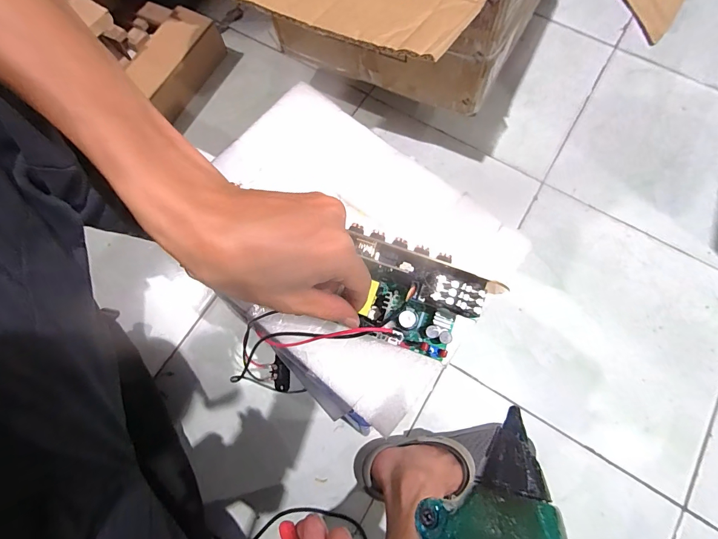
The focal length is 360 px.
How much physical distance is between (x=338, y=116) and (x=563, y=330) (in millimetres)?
518

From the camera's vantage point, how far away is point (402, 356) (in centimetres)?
29.6

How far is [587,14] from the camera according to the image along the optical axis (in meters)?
0.82

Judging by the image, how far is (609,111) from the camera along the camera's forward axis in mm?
738

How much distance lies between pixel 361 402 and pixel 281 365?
17.7 cm

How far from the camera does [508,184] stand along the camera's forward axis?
2.293 ft

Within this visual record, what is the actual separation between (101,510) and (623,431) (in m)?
0.69

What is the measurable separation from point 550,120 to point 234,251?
0.77 m

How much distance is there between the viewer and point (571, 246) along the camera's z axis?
65.8 cm

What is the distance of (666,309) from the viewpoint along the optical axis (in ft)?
2.03

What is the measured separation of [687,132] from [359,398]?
2.866 feet

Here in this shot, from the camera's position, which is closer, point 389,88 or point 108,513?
point 108,513

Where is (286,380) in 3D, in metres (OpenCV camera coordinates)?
(-0.087, 0.134, 0.435)

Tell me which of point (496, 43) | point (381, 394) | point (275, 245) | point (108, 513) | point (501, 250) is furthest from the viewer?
point (496, 43)

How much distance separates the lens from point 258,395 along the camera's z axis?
59.0 centimetres

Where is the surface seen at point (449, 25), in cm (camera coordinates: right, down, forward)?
(8.1, -21.8, 32.1)

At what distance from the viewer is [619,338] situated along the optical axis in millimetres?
607

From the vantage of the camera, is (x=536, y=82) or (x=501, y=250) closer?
(x=501, y=250)

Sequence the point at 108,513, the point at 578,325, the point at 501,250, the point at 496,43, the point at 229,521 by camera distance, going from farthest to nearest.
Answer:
the point at 578,325 → the point at 229,521 → the point at 496,43 → the point at 108,513 → the point at 501,250

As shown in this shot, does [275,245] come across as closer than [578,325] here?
Yes

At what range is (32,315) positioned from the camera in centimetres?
26.5

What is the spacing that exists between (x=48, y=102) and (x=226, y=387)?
0.51m

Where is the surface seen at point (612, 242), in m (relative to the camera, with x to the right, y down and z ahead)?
(0.464, -0.049, 0.659)
